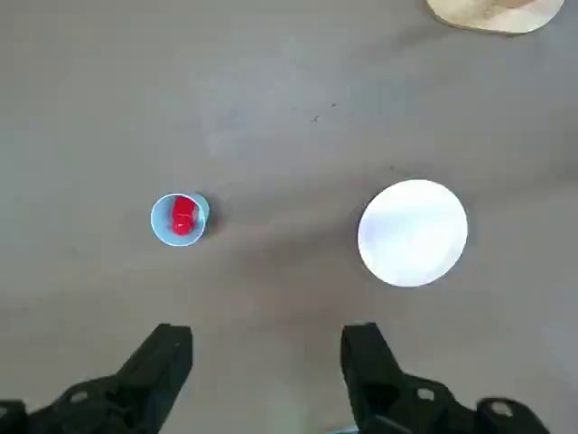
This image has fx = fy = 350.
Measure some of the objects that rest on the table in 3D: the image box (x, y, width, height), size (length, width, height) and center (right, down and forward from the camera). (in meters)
light blue cup: [151, 193, 59, 54]; [0.081, 0.074, 0.070]; [-0.160, 0.000, 0.544] m
white round lid: [358, 180, 110, 108]; [0.180, 0.179, 0.016]; [0.207, 0.029, 0.588] m

